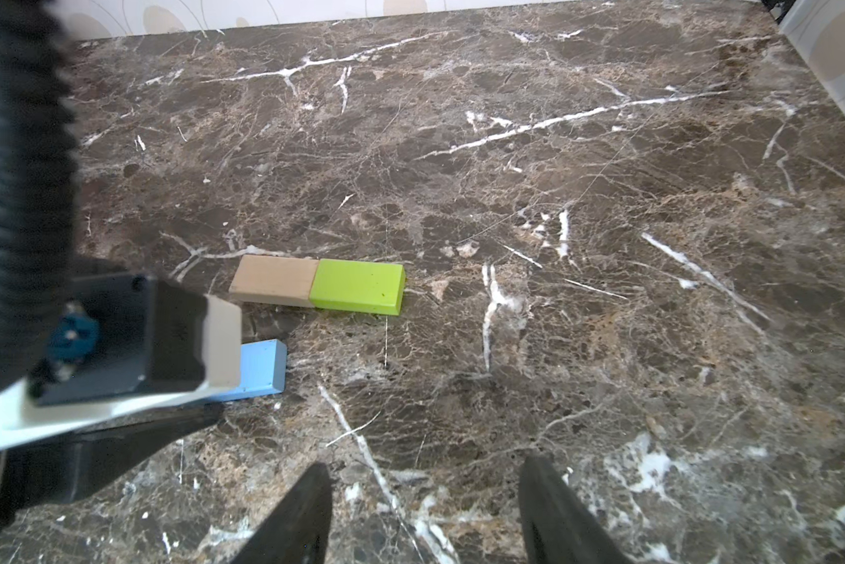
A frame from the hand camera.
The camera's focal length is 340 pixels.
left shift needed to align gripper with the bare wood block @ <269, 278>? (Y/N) Y.
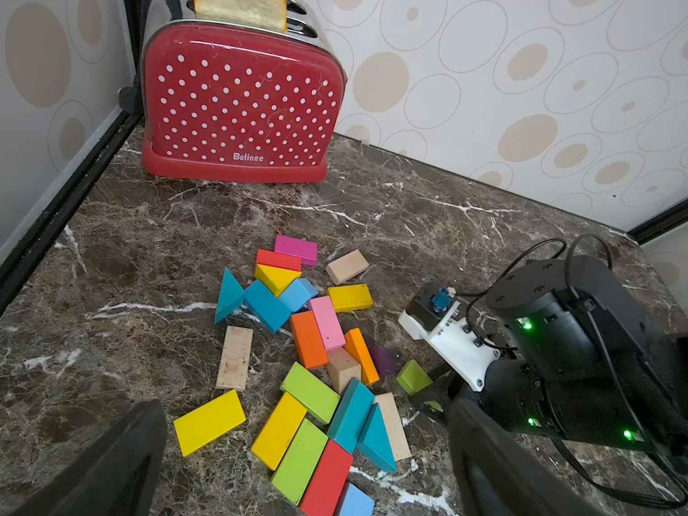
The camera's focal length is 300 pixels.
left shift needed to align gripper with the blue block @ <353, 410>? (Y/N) N.
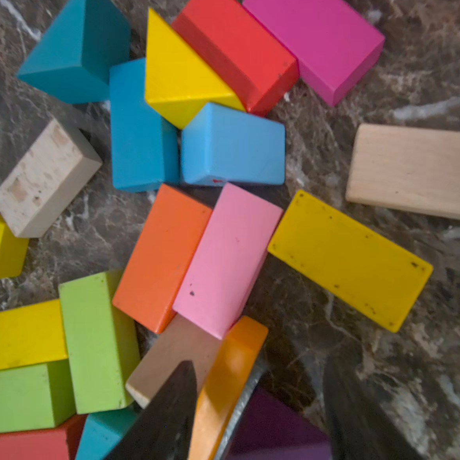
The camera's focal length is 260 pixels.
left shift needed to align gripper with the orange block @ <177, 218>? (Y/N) Y.
